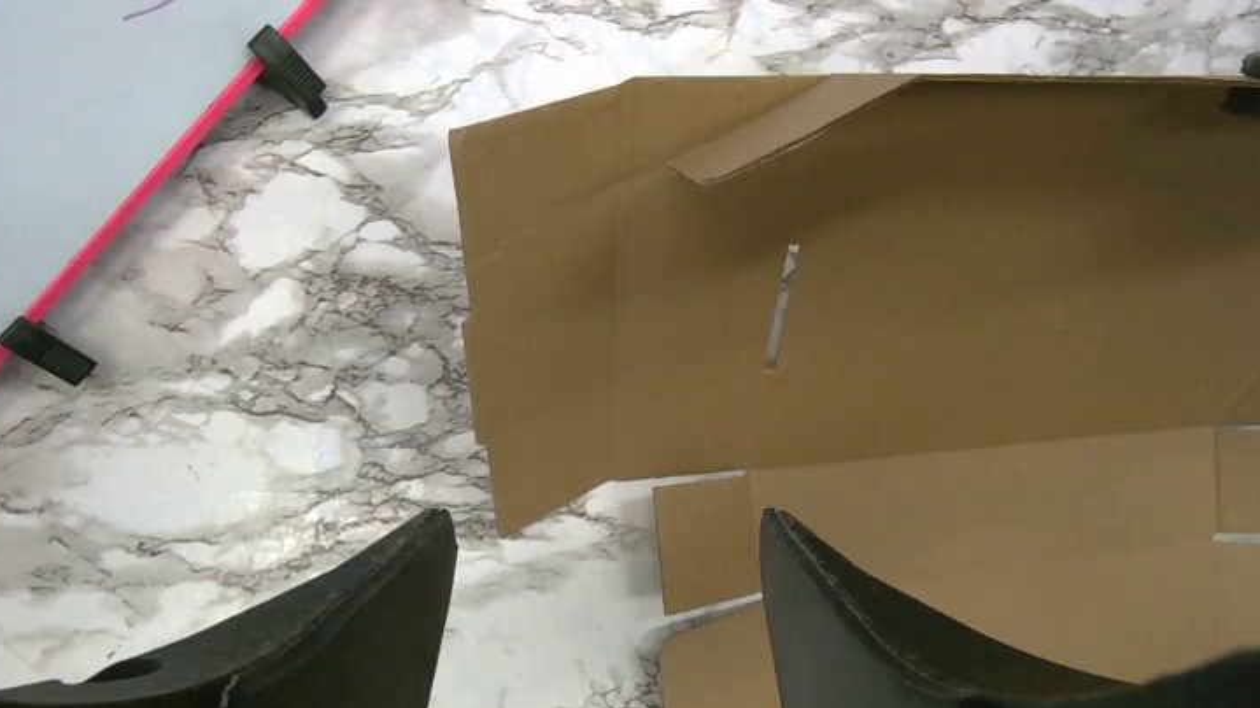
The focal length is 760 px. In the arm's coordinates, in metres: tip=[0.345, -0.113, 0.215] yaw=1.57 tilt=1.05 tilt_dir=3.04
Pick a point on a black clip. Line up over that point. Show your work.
Black clip: at (28, 340)
Spot straight below the gripper: (547, 545)
Error right in the image: about -0.200 m
Error up in the image: about 0.076 m
Image right, in the arm's axes = (cos(yaw), sin(yaw)) = (cos(1.57), sin(1.57)) = (0.001, 1.000)
Image up, in the arm's axes = (-sin(yaw), cos(yaw)) = (-1.000, 0.001)
Move = error right * image right + error up * image up = -0.200 * (0.001, 1.000) + 0.076 * (-1.000, 0.001) = (-0.076, -0.200) m
Goal = tip + move = (0.345, -0.113) + (-0.076, -0.200) = (0.269, -0.313) m
Length of the move = sqrt((-0.076)^2 + (-0.200)^2) = 0.214 m
Lined up already (within 0.02 m)? 0.214 >= 0.02, so no
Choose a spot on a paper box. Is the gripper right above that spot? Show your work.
Paper box: at (971, 302)
Spot straight below the gripper: (547, 545)
Error right in the image: about 0.163 m
Error up in the image: about 0.095 m
Image right, in the arm's axes = (cos(yaw), sin(yaw)) = (cos(1.57), sin(1.57)) = (0.001, 1.000)
Image up, in the arm's axes = (-sin(yaw), cos(yaw)) = (-1.000, 0.001)
Move = error right * image right + error up * image up = 0.163 * (0.001, 1.000) + 0.095 * (-1.000, 0.001) = (-0.095, 0.163) m
Goal = tip + move = (0.345, -0.113) + (-0.095, 0.163) = (0.250, 0.050) m
Length of the move = sqrt((-0.095)^2 + 0.163^2) = 0.189 m
Lined up (within 0.02 m)? 0.189 >= 0.02, so no
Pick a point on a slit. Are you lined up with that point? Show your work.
Slit: at (791, 253)
Spot straight below the gripper: (547, 545)
Error right in the image: about 0.081 m
Error up in the image: about 0.104 m
Image right, in the arm's axes = (cos(yaw), sin(yaw)) = (cos(1.57), sin(1.57)) = (0.001, 1.000)
Image up, in the arm's axes = (-sin(yaw), cos(yaw)) = (-1.000, 0.001)
Move = error right * image right + error up * image up = 0.081 * (0.001, 1.000) + 0.104 * (-1.000, 0.001) = (-0.104, 0.081) m
Goal = tip + move = (0.345, -0.113) + (-0.104, 0.081) = (0.241, -0.032) m
Length of the move = sqrt((-0.104)^2 + 0.081^2) = 0.132 m
Lined up (within 0.02 m)? 0.132 >= 0.02, so no
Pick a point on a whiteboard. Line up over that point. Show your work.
Whiteboard: at (53, 92)
Spot straight below the gripper: (547, 545)
Error right in the image: about -0.186 m
Error up in the image: about 0.161 m
Image right, in the arm's axes = (cos(yaw), sin(yaw)) = (cos(1.57), sin(1.57)) = (0.001, 1.000)
Image up, in the arm's axes = (-sin(yaw), cos(yaw)) = (-1.000, 0.001)
Move = error right * image right + error up * image up = -0.186 * (0.001, 1.000) + 0.161 * (-1.000, 0.001) = (-0.161, -0.186) m
Goal = tip + move = (0.345, -0.113) + (-0.161, -0.186) = (0.184, -0.299) m
Length of the move = sqrt((-0.161)^2 + (-0.186)^2) = 0.246 m
Lined up already (within 0.02 m)? 0.246 >= 0.02, so no
